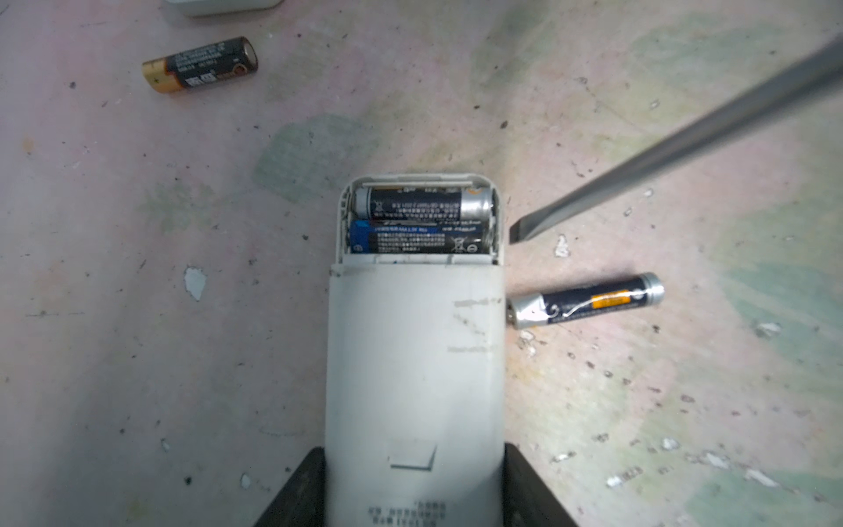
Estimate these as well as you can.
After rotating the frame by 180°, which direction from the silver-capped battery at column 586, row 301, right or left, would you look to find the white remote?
right

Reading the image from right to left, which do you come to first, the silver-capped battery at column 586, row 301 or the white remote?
the silver-capped battery

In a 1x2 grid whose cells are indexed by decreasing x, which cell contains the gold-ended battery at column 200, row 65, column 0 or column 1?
column 1

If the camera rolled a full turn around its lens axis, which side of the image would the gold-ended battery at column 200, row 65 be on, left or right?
left

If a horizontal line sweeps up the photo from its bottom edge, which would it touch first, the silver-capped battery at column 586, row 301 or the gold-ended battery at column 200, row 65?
the silver-capped battery

